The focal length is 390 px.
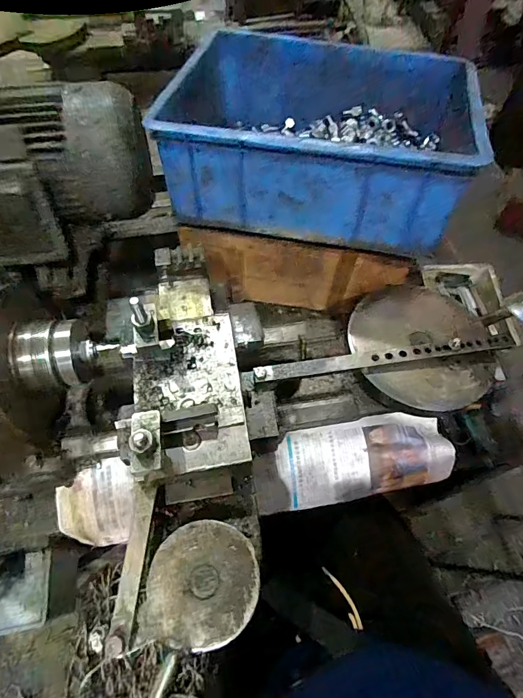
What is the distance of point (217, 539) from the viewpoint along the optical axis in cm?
36.8

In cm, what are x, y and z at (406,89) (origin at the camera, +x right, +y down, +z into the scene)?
(22.9, -40.9, 62.3)

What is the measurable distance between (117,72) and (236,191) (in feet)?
2.624

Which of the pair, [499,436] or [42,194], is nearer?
[42,194]

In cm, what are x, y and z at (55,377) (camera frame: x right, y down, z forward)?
(-20.2, 2.8, 38.6)

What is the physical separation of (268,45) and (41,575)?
850mm

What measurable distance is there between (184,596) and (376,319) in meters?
0.405

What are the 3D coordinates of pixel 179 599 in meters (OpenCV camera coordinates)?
(-0.072, 0.220, 0.347)

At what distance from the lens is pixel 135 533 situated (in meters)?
0.368

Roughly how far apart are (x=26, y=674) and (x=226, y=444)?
1113 mm

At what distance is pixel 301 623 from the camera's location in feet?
1.505

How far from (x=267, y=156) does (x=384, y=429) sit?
38.8cm

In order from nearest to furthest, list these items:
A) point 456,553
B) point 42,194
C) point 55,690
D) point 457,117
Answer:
point 42,194, point 457,117, point 55,690, point 456,553

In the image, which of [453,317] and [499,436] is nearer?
[453,317]

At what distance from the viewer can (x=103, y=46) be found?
100.6 centimetres

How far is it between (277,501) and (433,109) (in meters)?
0.636

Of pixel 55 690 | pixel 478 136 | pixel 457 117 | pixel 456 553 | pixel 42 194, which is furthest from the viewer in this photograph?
pixel 456 553

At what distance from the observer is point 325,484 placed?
542 millimetres

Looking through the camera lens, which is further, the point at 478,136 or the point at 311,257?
the point at 311,257

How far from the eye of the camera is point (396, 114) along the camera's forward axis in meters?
0.643

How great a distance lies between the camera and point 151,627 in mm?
338

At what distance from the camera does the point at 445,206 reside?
1.539 feet

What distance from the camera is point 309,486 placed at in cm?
54.2
